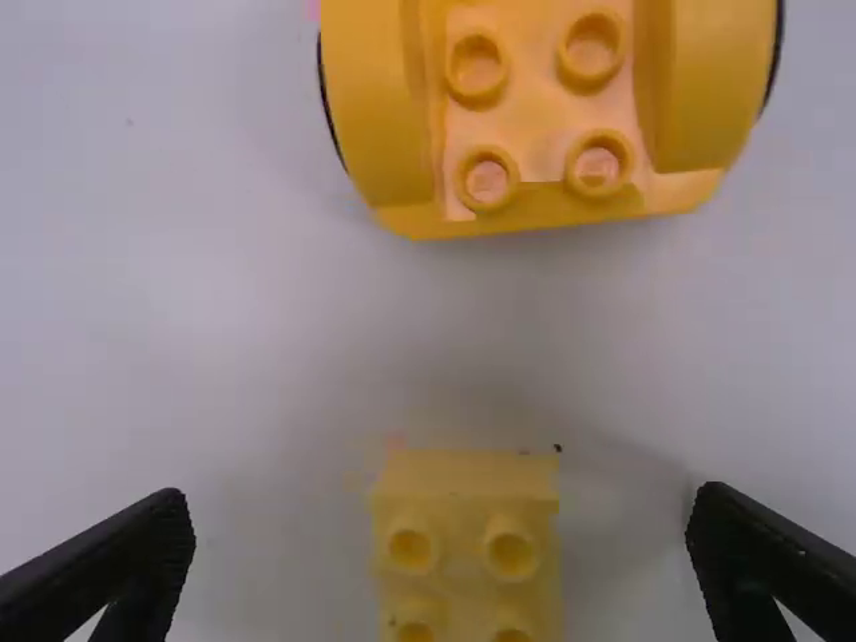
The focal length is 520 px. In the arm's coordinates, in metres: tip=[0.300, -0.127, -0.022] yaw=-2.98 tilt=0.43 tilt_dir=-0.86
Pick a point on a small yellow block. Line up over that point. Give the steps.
Small yellow block: at (462, 528)
Going straight down, the gripper lands at: (442, 515)
Offset right in the image ≈ 0.005 m
Offset up in the image ≈ 0.002 m
Image right, in the arm's axes = (cos(yaw), sin(yaw)) = (cos(-2.98), sin(-2.98)) = (-0.987, -0.161)
Image up, in the arm's axes = (-sin(yaw), cos(yaw)) = (0.161, -0.987)
Move = offset right * image right + offset up * image up = 0.005 * (-0.987, -0.161) + 0.002 * (0.161, -0.987) = (-0.005, -0.003) m
Target = tip + move = (0.300, -0.127) + (-0.005, -0.003) = (0.295, -0.130) m
Length of the move = sqrt((-0.005)^2 + (-0.003)^2) = 0.006 m
Lined up before the move (within 0.02 m)? 0.006 < 0.02, so yes
